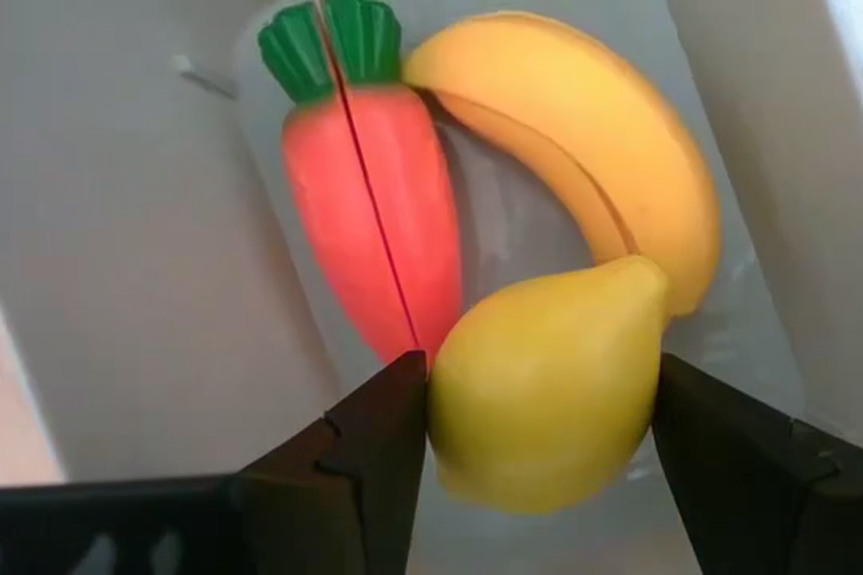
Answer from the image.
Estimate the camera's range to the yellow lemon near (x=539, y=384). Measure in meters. 0.082 m
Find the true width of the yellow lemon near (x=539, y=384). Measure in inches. 1.5 in
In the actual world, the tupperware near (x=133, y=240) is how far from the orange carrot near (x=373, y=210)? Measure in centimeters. 4.5 cm
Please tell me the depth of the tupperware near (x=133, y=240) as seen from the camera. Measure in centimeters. 9.6 cm
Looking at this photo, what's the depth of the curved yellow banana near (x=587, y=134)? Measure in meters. 0.107 m
